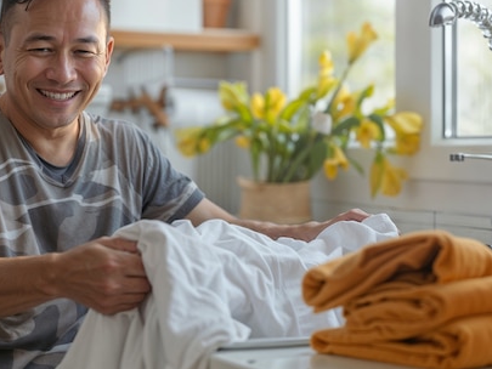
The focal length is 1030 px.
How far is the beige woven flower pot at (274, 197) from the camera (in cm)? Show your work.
Opposite edges: (240, 199), (310, 203)
Actual size ~ 16.9 cm
Apparent size = sqrt((310 - 240)**2 + (203 - 199)**2) = 70 px
Depth = focal length * actual size / apparent size = 1030 * 16.9 / 70 = 248.7 cm
